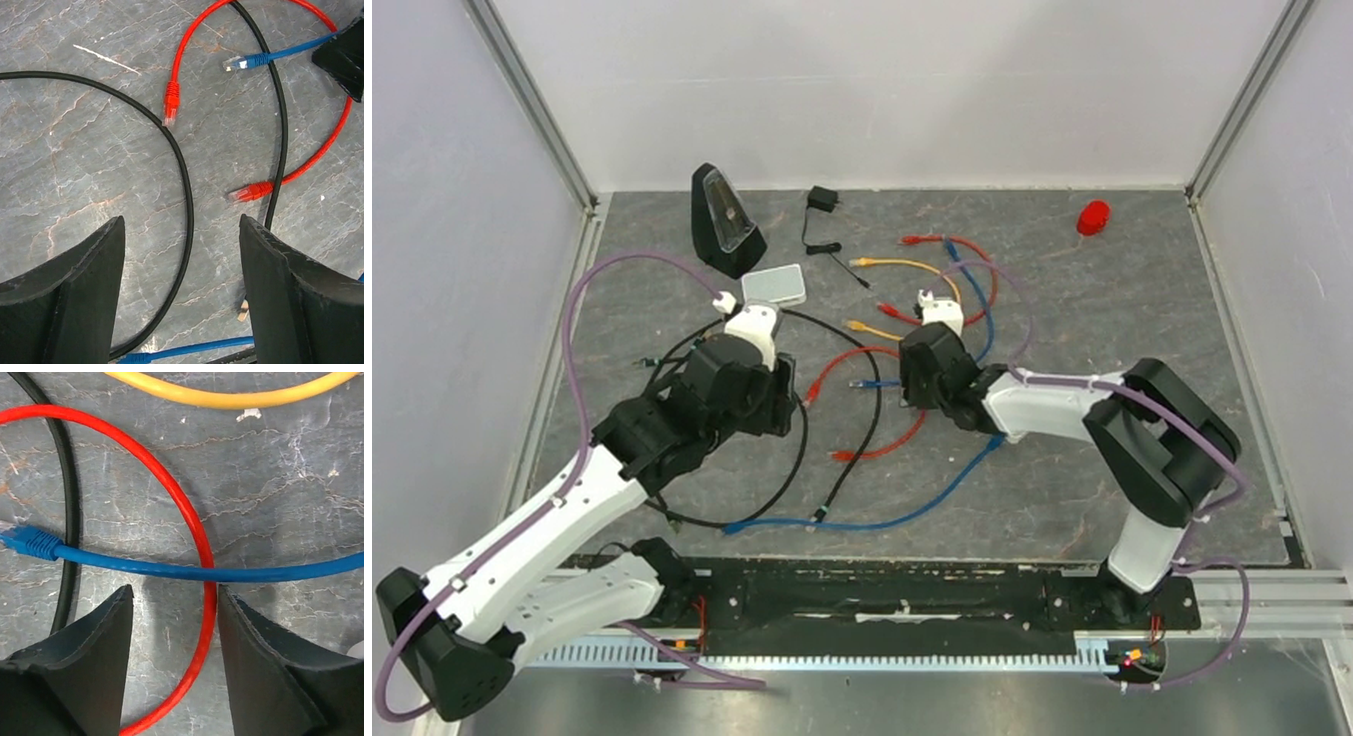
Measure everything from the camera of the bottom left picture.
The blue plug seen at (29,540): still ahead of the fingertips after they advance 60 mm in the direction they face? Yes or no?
no

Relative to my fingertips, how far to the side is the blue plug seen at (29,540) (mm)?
left: 72

